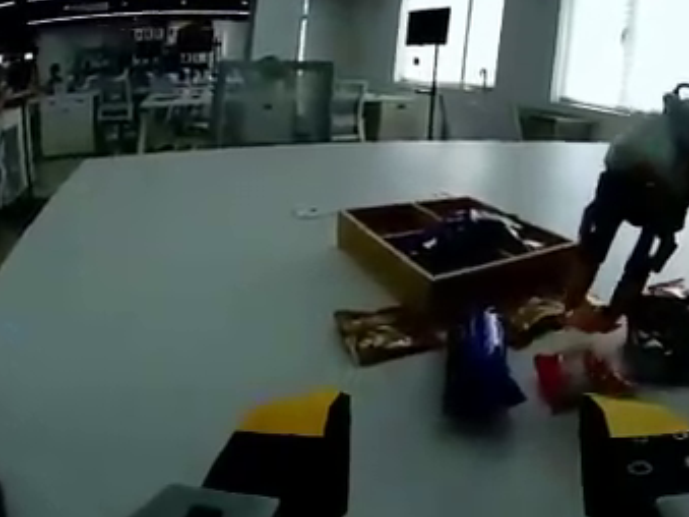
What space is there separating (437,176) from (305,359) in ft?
2.17

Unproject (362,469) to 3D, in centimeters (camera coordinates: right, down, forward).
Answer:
(0.4, 12.2, 22.8)

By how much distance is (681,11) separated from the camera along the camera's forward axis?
62.71 inches

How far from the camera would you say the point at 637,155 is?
0.26 m

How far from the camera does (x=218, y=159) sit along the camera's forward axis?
0.99m

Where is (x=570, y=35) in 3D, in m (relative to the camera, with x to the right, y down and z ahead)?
(1.533, -1.572, 2.401)

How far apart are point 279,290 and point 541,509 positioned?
0.31 metres

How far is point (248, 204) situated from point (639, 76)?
256.5 cm

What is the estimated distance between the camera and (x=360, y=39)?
4903 mm

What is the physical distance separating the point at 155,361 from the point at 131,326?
5.9 cm

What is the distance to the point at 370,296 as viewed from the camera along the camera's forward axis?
0.42m

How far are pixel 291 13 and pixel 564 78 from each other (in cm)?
384.7

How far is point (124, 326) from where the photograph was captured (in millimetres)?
348

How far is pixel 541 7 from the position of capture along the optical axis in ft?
8.25

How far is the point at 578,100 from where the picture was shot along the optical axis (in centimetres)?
248.0

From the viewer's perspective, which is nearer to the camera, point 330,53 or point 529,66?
point 529,66

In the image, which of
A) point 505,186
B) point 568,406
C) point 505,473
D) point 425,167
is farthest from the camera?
point 425,167

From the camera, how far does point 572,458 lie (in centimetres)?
21.4

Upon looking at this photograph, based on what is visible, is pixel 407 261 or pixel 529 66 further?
pixel 529 66

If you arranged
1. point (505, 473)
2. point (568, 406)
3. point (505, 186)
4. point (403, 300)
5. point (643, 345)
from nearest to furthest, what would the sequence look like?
point (505, 473) → point (568, 406) → point (643, 345) → point (403, 300) → point (505, 186)

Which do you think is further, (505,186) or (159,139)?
(159,139)

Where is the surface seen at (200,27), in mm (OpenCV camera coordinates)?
(-2189, -3001, 5067)

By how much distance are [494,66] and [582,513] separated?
3560mm
